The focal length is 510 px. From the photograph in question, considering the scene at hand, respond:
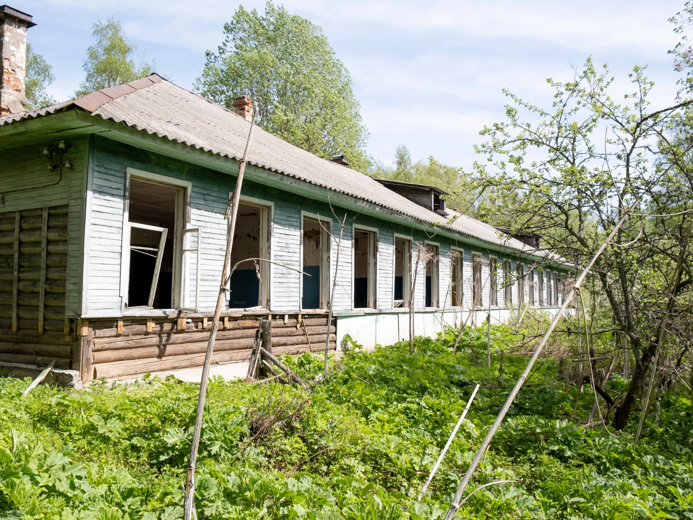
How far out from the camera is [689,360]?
21.2 ft

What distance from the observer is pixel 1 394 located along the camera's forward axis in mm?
5315

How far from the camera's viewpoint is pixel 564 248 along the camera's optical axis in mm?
6248

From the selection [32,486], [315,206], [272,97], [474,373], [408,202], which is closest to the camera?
[32,486]

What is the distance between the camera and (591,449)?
4.89 meters

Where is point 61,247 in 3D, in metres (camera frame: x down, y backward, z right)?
(-0.17, -6.63, -3.74)

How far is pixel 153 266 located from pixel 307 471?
11924mm

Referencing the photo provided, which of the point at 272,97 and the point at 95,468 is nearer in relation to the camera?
the point at 95,468

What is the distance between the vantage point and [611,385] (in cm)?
812

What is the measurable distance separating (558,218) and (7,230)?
7.77 meters

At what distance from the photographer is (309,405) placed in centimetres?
528

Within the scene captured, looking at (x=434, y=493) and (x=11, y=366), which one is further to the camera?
(x=11, y=366)

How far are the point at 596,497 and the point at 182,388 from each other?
4.60m

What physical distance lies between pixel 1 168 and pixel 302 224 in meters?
5.02

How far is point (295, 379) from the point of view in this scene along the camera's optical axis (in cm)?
694

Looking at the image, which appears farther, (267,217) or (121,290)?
(267,217)

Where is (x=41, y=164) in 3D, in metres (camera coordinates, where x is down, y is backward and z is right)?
(-1.32, -6.98, -4.21)

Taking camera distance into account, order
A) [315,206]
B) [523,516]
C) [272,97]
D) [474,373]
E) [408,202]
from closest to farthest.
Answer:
[523,516]
[474,373]
[315,206]
[408,202]
[272,97]

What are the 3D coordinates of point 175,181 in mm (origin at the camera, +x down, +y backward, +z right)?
(-1156, -7519, -2526)

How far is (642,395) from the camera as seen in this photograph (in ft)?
20.3

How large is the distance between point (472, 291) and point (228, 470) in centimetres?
1076

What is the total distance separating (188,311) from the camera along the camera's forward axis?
24.5ft

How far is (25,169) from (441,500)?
696cm
